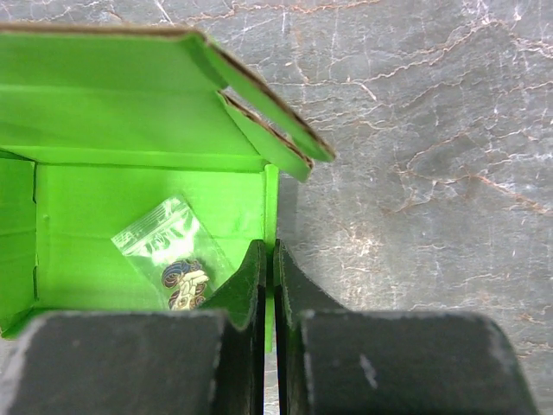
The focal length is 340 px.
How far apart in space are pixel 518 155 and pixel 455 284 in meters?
0.068

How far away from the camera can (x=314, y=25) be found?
0.526 ft

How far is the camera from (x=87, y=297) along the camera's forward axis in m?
0.170

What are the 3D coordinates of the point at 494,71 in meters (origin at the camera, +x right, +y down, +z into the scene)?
(0.103, -0.064, 0.156)

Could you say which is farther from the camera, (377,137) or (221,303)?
(377,137)

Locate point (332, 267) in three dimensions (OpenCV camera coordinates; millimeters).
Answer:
(28, 29, 164)

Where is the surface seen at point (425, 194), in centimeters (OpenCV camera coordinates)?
(7.2, -0.7, 16.0)

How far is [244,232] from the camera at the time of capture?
0.163 m

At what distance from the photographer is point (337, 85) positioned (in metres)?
0.161

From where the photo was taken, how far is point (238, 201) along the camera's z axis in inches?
6.40

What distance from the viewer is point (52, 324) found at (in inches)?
1.32

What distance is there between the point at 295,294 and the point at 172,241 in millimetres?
94

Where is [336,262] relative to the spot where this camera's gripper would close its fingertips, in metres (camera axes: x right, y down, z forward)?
(0.032, 0.008, 0.015)

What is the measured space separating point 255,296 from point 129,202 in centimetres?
10.5

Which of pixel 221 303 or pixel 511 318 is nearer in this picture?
pixel 221 303

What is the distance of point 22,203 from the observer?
6.35 inches

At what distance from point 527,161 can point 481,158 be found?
0.069 ft

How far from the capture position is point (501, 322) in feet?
0.527

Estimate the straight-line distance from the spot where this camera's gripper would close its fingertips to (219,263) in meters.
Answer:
0.030

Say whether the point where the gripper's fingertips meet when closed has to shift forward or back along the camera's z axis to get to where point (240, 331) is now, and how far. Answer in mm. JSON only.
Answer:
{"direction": "back", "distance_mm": 108}

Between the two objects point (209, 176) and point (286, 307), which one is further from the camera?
point (209, 176)

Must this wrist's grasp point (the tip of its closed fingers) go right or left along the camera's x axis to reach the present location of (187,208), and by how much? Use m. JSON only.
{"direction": "left", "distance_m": 0.040}

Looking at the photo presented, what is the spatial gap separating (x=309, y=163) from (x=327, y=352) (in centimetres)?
10.2

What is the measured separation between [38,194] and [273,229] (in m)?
0.123

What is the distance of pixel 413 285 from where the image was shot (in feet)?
0.533
